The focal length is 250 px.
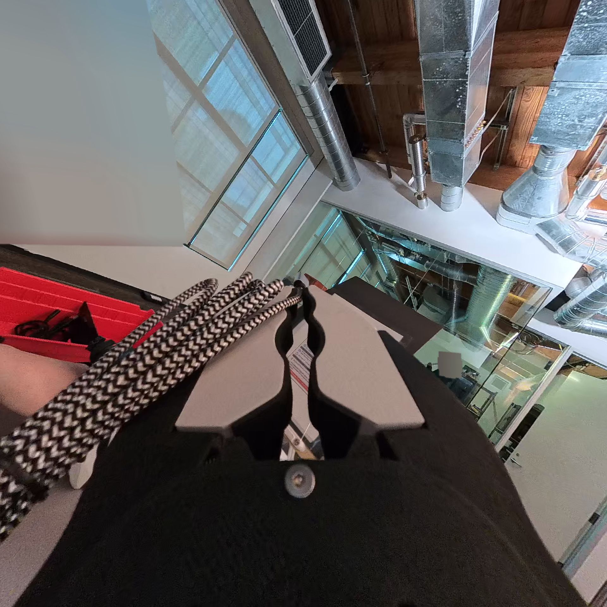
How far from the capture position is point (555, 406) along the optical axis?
344.5 centimetres

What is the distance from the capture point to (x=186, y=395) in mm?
72

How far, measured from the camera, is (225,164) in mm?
3020

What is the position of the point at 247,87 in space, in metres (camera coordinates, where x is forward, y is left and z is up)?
(2.770, 0.610, 2.346)

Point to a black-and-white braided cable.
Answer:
[148,348]

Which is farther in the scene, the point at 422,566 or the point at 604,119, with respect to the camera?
the point at 604,119

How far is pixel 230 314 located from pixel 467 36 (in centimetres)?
214.7

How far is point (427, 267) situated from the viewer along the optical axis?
4402 mm

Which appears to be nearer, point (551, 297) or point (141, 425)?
point (141, 425)

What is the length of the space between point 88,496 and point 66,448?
0.060 feet

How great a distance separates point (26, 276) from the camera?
47.5 centimetres

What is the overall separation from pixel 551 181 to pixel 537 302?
4.171 feet

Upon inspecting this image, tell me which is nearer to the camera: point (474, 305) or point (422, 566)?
point (422, 566)

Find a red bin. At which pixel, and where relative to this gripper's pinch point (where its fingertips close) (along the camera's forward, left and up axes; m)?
(49, 295), offset (0.365, 0.508, 0.008)

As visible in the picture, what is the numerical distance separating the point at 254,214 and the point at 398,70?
2216mm

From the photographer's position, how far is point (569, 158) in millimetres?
1761

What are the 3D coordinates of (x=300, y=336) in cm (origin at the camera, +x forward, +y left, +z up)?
(62.5, 0.7, -8.2)

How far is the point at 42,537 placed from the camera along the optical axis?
0.272 m

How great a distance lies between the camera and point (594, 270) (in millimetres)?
2440
